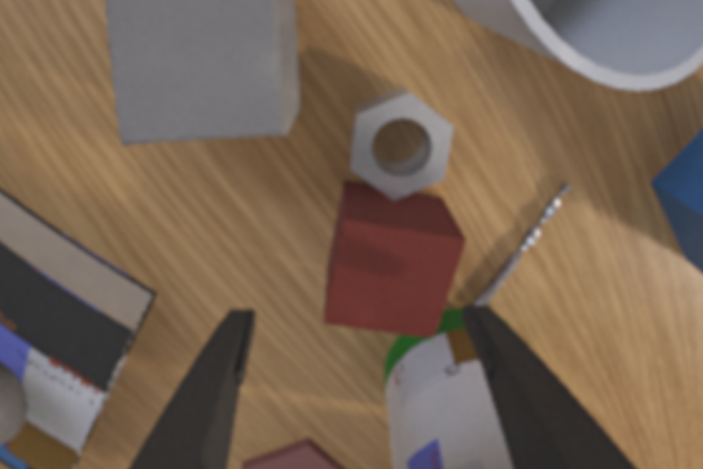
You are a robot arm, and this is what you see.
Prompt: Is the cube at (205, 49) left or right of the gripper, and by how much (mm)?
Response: 41 left

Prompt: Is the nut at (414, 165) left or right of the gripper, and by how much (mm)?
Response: 21 right

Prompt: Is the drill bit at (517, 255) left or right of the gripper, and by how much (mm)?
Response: 68 right

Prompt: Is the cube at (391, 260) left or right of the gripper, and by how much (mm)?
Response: 10 right

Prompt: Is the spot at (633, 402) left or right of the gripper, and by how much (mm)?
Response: 174 right

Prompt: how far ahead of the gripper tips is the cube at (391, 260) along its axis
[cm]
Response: 1.3

